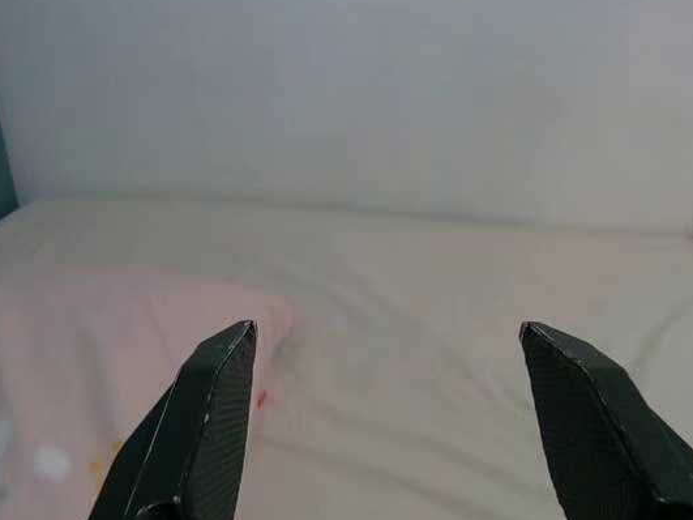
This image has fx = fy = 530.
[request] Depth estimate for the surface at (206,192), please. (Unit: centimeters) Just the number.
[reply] 89.1
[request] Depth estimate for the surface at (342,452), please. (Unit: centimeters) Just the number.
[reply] 46.6
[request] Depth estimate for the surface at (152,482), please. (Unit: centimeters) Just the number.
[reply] 6.8
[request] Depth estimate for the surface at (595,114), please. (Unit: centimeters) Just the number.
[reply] 88.7
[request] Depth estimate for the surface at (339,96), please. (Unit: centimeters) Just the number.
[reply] 84.0
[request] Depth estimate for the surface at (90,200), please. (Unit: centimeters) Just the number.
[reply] 84.3
